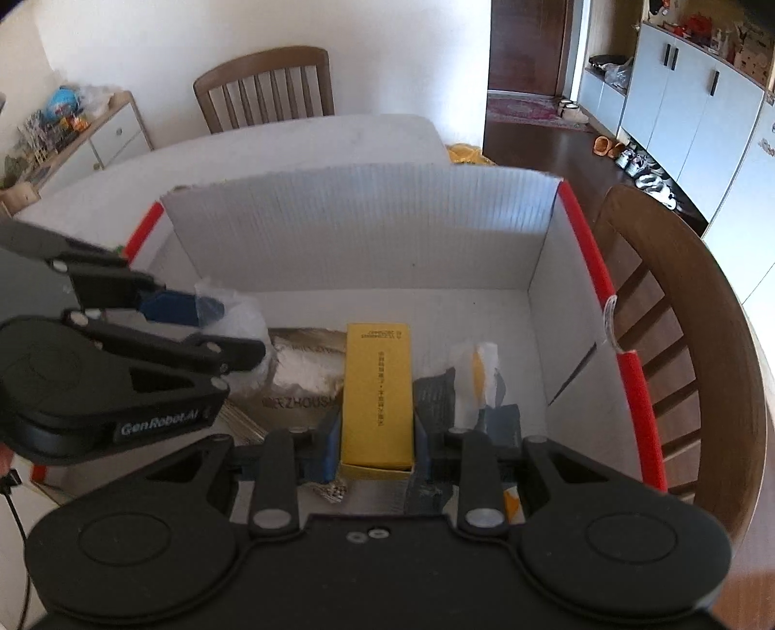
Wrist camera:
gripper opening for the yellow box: 2.7 cm.
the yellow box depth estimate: 12.8 cm.
